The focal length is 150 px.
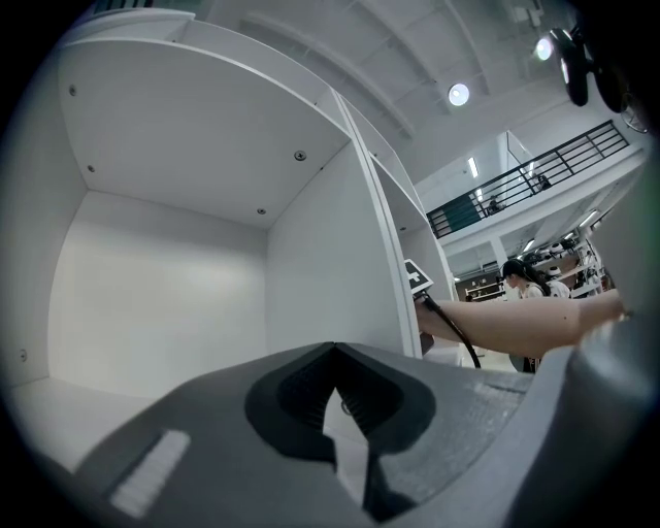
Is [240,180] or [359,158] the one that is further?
[240,180]

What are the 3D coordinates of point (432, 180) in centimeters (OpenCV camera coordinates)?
(275.7, -230.7, 350.9)

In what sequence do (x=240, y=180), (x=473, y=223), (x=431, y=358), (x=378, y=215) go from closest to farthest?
(x=378, y=215) < (x=240, y=180) < (x=431, y=358) < (x=473, y=223)

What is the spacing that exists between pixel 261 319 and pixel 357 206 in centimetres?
23.7

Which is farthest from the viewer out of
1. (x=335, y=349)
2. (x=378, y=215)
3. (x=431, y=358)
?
(x=431, y=358)

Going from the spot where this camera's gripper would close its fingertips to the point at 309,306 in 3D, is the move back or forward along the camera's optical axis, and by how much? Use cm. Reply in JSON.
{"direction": "forward", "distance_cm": 5.2}

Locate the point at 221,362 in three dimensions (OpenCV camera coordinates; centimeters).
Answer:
(-16.9, 14.9, 18.6)

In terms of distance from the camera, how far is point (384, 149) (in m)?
0.425

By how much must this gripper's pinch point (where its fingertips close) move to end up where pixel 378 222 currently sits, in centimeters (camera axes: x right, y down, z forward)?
(2.9, -8.7, 0.5)

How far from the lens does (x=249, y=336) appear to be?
0.227m

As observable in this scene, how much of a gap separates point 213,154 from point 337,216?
0.172m

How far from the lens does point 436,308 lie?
20.2cm

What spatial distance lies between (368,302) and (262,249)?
0.812ft

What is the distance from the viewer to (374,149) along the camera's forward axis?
426mm

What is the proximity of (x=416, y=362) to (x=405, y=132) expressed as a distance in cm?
433.4

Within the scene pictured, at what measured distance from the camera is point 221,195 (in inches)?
7.89

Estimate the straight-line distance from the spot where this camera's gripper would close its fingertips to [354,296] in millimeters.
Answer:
32

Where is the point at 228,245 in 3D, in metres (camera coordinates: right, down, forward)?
(-0.183, -0.034, 0.246)

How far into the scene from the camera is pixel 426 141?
107.90 inches

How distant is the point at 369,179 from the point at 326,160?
81 mm

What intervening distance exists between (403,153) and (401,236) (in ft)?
13.468

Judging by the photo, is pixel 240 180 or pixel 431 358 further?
pixel 431 358

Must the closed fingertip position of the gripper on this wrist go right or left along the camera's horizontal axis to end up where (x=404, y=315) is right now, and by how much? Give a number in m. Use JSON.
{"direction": "right", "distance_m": 0.042}

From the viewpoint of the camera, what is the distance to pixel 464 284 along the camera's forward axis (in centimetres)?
402.2

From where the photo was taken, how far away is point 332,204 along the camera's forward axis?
0.160 m

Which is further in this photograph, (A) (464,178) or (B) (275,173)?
(A) (464,178)

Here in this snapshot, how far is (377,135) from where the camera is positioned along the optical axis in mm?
382
